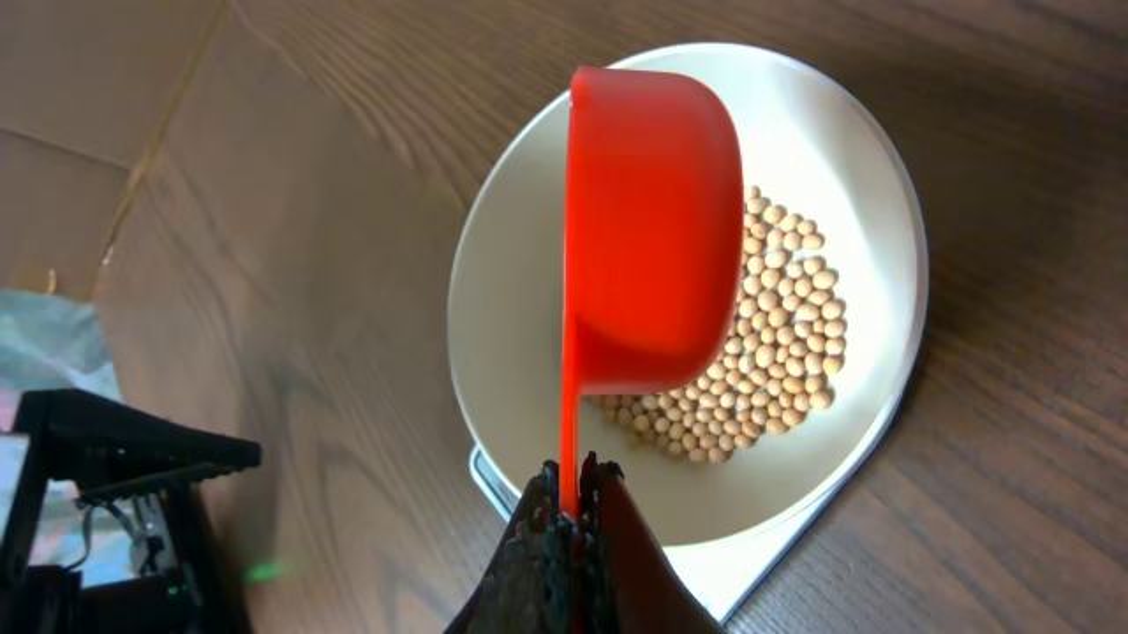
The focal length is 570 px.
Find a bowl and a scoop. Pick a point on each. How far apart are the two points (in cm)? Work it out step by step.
Bowl: pixel (820, 159), depth ≈ 18.6 cm
Scoop: pixel (653, 199), depth ≈ 9.3 cm
Gap in the image plane ≈ 7.7 cm
Depth gap = 18.6 − 9.3 = 9.3 cm
Straight-line distance = √(gap in the image plane² + depth gap²) = √(7.7² + 9.3²) = 12.1 cm
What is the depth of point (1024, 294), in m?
0.211
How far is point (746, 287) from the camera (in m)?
0.229
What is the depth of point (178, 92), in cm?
75.3
